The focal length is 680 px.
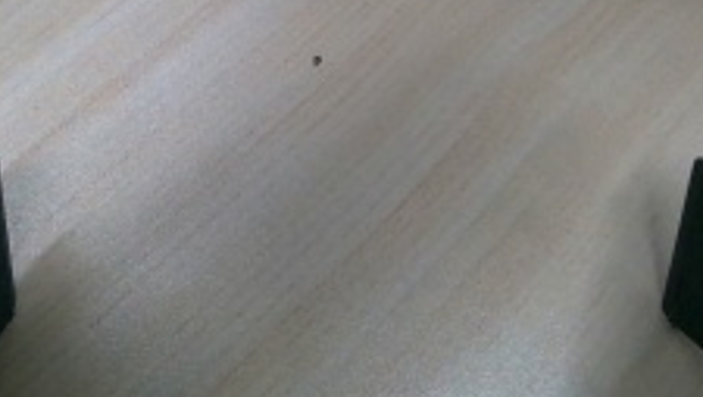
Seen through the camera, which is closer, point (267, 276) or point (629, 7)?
point (267, 276)

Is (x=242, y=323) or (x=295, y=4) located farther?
(x=295, y=4)

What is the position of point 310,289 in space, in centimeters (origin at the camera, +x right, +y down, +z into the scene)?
(-0.6, 1.3, 10.2)

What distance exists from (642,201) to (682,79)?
0.026 meters

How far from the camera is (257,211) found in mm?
105

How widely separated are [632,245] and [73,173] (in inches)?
3.44

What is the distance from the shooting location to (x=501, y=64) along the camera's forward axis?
0.390 ft

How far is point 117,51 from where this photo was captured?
11.3cm

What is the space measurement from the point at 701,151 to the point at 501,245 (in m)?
0.039

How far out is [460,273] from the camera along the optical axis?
0.105 metres

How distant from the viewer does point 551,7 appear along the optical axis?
124mm

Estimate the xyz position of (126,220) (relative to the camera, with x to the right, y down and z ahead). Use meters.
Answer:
(-0.035, 0.003, 0.102)

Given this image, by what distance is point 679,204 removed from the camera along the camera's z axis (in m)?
0.113

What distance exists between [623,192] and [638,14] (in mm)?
36

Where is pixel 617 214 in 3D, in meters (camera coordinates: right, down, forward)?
(0.041, 0.002, 0.111)

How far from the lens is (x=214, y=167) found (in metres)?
0.107

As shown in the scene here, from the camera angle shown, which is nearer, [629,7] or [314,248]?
[314,248]

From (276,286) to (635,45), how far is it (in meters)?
0.076

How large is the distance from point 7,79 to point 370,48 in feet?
0.205

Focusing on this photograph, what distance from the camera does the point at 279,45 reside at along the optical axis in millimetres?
116

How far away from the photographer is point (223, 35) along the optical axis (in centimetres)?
11.6
